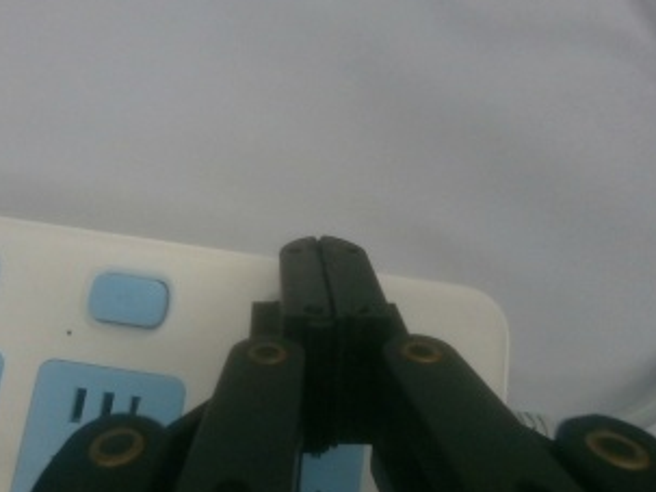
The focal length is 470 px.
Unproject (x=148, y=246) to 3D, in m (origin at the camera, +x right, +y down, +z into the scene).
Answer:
(-0.044, 0.000, 0.110)

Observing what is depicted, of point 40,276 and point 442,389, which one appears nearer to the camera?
point 442,389

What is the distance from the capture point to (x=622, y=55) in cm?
17.8

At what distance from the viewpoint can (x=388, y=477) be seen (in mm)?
72

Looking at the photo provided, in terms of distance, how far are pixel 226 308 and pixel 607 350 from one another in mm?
121

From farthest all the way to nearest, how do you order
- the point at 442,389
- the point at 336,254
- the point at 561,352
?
the point at 561,352, the point at 336,254, the point at 442,389

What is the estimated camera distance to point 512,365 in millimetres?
150

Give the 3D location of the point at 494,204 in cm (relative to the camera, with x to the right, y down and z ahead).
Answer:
(5.4, -1.3, 16.0)

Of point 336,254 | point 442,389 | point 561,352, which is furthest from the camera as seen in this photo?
point 561,352

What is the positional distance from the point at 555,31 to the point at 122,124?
15.4cm

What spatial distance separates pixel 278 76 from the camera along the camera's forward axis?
156 millimetres

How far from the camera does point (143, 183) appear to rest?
0.468 ft

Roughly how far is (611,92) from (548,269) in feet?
0.228

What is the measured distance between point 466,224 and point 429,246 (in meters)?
0.014

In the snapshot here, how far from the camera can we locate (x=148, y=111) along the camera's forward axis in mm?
147

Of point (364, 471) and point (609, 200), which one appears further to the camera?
point (609, 200)

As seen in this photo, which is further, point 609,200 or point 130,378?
point 609,200

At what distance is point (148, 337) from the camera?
0.106m

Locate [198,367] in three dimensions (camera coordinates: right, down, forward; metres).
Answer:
(-0.030, 0.028, 0.107)

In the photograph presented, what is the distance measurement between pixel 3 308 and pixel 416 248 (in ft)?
0.381

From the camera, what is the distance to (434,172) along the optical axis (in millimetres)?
158

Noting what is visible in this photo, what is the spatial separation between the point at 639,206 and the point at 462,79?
0.072 metres

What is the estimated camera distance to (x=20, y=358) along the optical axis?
10.1 cm
